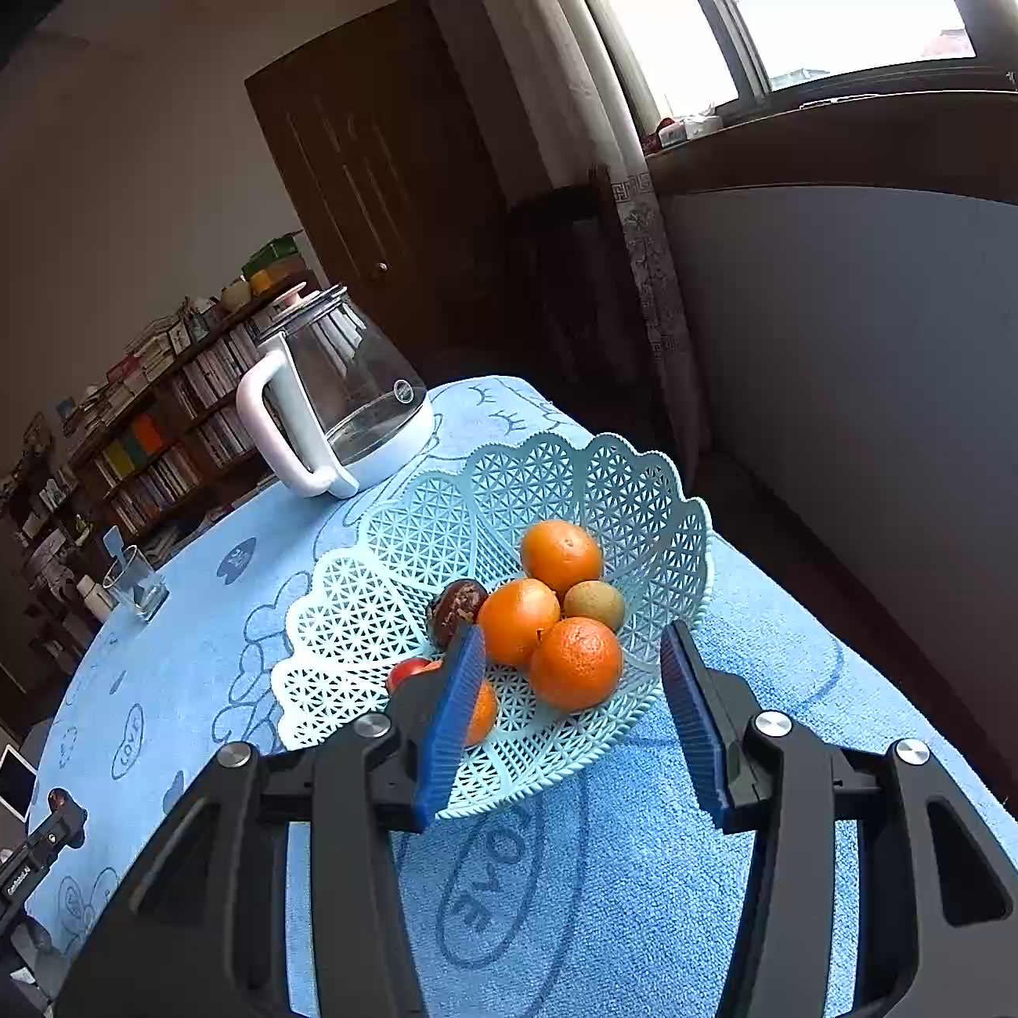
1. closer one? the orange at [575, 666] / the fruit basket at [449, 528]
the orange
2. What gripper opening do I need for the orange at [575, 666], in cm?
3.4 cm
